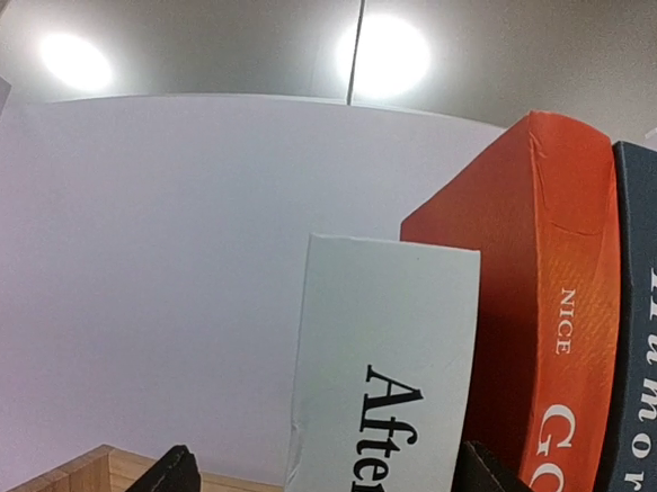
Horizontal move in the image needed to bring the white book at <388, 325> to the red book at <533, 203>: right.
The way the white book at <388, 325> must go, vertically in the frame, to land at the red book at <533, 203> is up.
